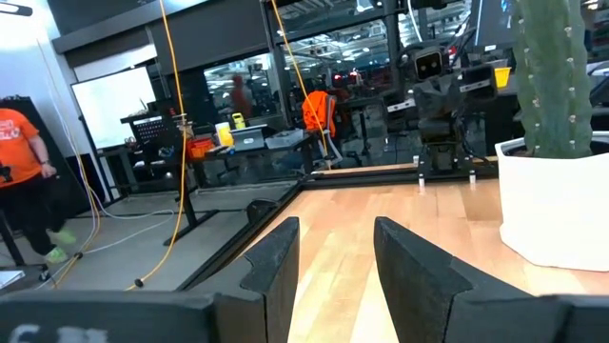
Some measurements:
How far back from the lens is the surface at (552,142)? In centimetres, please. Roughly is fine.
It's 37 cm away.

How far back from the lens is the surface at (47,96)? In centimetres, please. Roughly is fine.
It's 323 cm away.

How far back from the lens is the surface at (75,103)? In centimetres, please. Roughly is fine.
It's 325 cm away.

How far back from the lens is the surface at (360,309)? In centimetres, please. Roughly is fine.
It's 37 cm away.

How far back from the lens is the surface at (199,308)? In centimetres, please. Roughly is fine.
It's 4 cm away.

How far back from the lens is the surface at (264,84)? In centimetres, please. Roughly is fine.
It's 303 cm away.

